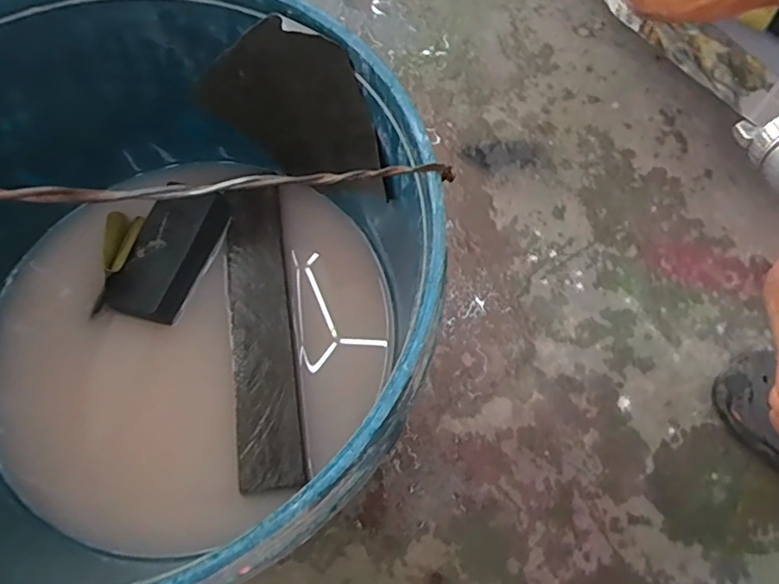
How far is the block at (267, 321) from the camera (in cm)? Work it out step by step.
Edge pixels: (247, 190), (275, 490)
Actual span ~ 20.7 cm
Span in the image = sqrt((275 - 247)**2 + (490 - 190)**2) = 301 px
Focal length ~ 540 px
Distance from the camera = focal length * actual span / span in the image = 540 * 20.7 / 301 = 37.1 cm
